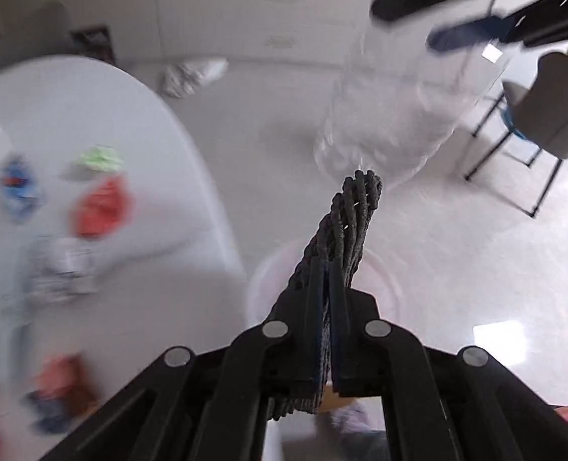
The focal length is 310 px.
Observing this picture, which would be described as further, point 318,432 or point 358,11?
point 358,11

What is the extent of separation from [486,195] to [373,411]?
1142 mm

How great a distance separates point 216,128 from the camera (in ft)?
4.58

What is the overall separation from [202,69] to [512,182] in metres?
1.88

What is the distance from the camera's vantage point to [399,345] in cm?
7.0

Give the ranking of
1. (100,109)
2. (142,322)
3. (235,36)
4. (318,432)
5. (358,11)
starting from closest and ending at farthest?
(142,322) < (100,109) < (318,432) < (358,11) < (235,36)

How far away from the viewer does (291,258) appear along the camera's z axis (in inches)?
21.83

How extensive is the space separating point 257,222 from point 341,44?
3.998 feet

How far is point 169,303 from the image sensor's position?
0.25 metres

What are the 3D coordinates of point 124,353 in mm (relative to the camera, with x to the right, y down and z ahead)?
(-136, 106, 222)

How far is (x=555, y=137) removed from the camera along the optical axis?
0.85 meters

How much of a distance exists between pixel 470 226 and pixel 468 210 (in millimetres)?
91

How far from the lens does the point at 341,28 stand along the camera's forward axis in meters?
1.47

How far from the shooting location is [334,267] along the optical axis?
11.1cm

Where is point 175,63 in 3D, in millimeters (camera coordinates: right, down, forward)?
(-698, -983, 1604)

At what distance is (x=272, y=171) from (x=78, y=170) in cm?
101.0

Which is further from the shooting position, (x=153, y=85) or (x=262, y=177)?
(x=153, y=85)

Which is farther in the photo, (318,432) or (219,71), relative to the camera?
(219,71)

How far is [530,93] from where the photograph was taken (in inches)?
33.45

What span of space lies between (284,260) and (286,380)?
0.48 metres

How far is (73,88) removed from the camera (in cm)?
39.9

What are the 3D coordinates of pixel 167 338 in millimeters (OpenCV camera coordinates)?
(-97, 90, 232)

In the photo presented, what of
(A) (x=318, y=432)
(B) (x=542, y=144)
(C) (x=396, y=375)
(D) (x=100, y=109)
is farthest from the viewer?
(B) (x=542, y=144)
